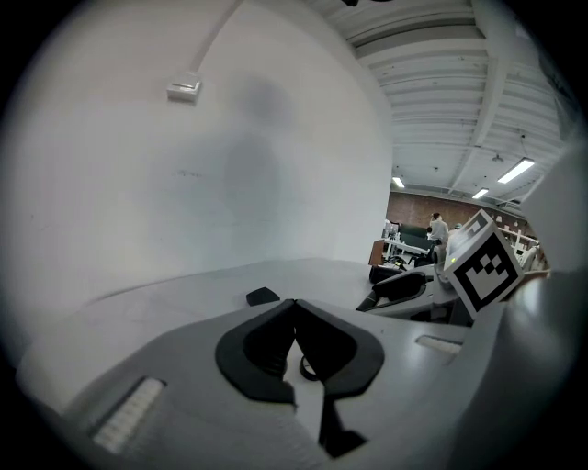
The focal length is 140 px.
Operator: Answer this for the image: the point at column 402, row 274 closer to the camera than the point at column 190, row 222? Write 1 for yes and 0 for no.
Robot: 1
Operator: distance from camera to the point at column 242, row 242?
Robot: About 48.0 cm.
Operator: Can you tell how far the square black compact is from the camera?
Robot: About 32.9 cm.
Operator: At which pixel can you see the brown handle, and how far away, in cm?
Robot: No brown handle in view, so I can't say.
